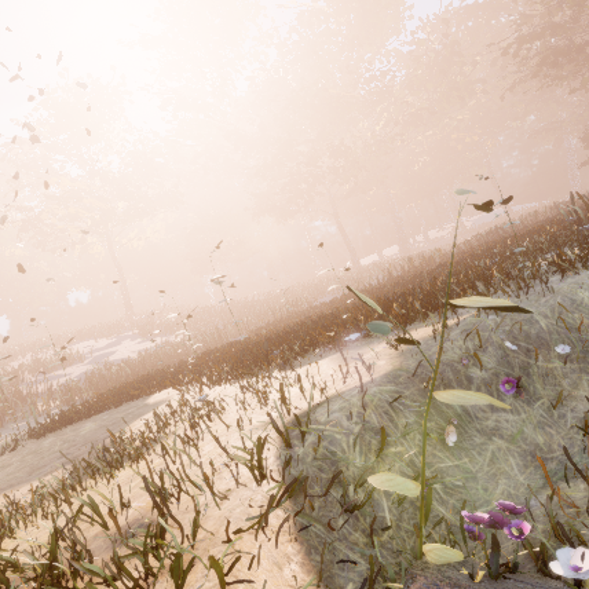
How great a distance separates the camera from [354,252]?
4984cm

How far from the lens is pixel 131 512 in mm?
3726

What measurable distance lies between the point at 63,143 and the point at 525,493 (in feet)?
176

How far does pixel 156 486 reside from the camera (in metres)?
3.58

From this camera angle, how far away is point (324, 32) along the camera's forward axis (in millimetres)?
51973

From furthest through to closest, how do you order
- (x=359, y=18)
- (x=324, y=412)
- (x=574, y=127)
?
(x=574, y=127) > (x=359, y=18) > (x=324, y=412)

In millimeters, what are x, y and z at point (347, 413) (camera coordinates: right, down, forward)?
(457, 1017, 3762)

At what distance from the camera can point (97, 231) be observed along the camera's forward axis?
4727 cm

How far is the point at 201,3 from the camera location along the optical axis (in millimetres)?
51861

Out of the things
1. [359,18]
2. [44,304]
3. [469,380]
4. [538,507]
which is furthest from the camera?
[44,304]

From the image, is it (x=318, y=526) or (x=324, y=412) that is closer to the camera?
(x=318, y=526)

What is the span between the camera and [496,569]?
210cm

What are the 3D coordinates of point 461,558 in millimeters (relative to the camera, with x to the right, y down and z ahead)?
(876, 1376, 2288)

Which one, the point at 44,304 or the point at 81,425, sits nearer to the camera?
the point at 81,425

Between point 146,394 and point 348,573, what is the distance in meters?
9.86

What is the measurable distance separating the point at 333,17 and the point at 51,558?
59056 mm

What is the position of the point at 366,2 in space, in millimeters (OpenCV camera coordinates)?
(8598, -34605, 51663)

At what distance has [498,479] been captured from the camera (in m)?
3.66

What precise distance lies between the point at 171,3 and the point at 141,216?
83.0ft

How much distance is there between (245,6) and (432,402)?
63.0 metres

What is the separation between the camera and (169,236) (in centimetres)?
7564

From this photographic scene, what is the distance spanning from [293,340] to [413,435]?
507 centimetres

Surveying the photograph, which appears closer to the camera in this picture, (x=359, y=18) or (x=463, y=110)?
(x=359, y=18)
